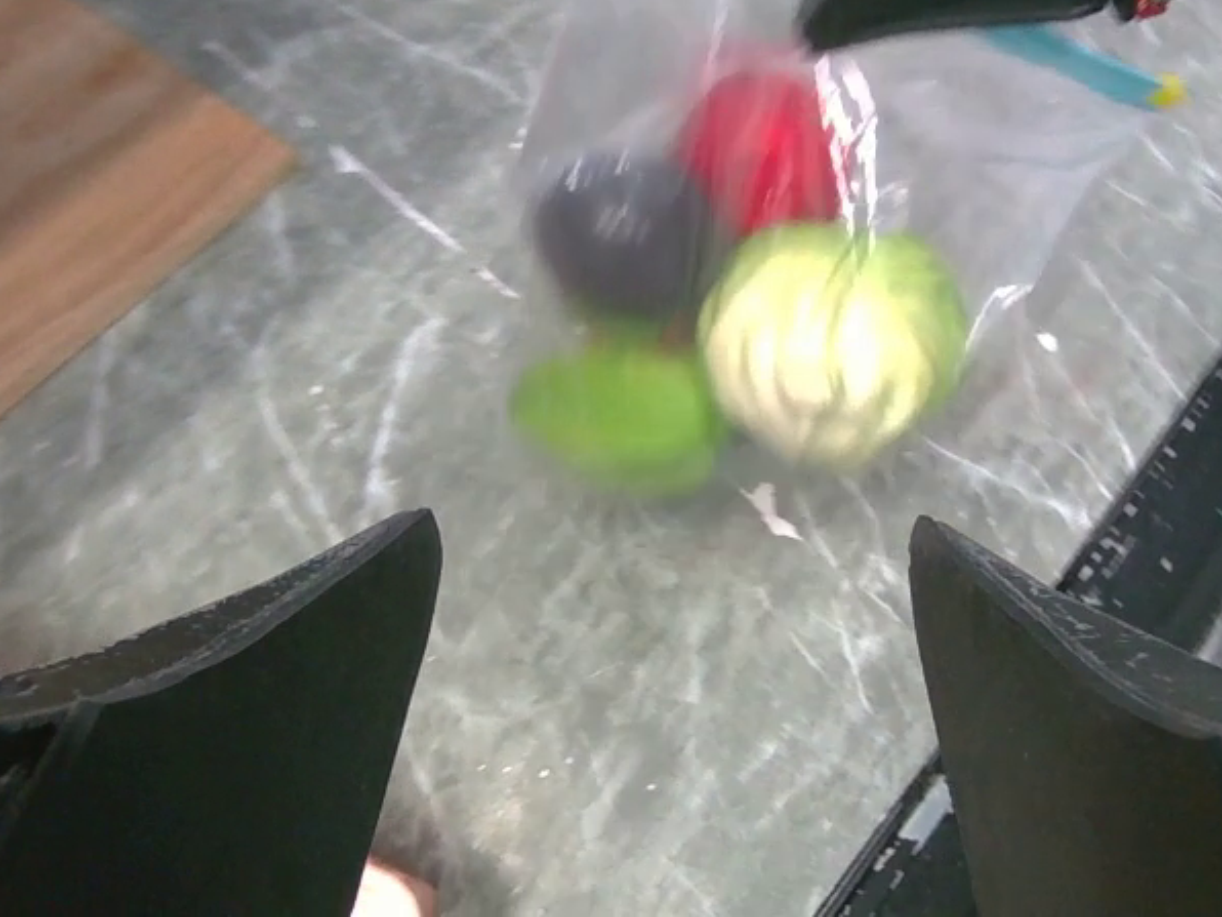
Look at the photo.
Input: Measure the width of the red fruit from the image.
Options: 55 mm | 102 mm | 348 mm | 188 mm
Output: 55 mm
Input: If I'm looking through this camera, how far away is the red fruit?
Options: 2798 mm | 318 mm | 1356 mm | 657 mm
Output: 318 mm
